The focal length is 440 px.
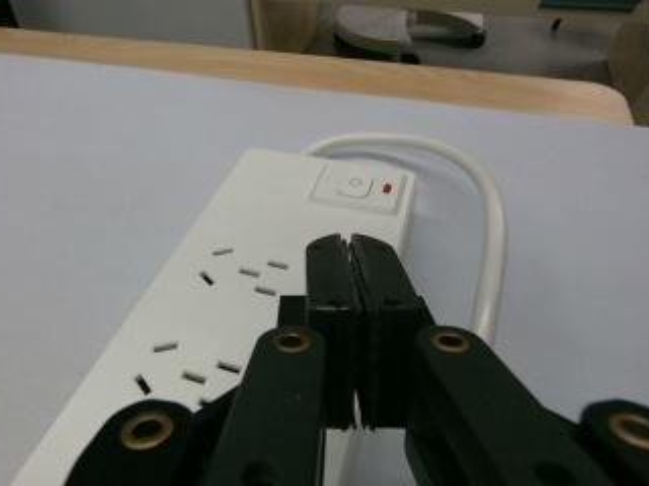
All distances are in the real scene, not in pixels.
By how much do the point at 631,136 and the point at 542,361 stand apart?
171 mm

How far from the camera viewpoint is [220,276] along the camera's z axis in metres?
0.162

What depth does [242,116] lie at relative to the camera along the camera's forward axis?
287mm

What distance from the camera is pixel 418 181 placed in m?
0.236

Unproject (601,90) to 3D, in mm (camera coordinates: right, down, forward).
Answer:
(208, -116, 338)

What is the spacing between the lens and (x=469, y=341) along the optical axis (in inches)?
2.79

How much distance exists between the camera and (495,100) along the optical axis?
1.083ft

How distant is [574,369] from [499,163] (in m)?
0.123

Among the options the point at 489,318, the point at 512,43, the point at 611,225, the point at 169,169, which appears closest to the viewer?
the point at 489,318

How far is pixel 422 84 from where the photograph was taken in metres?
0.350

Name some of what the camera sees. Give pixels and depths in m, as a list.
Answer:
- power strip (284,274): 0.161 m
- red light (388,187): 0.191 m

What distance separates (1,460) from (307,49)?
6.059ft

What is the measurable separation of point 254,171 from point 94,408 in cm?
11.9

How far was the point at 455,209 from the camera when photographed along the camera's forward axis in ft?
0.726

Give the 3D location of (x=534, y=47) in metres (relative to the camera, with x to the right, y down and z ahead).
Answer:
(0.830, -0.777, 1.770)

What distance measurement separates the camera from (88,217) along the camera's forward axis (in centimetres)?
22.3

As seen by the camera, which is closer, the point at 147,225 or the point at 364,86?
the point at 147,225

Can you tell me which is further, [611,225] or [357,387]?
[611,225]
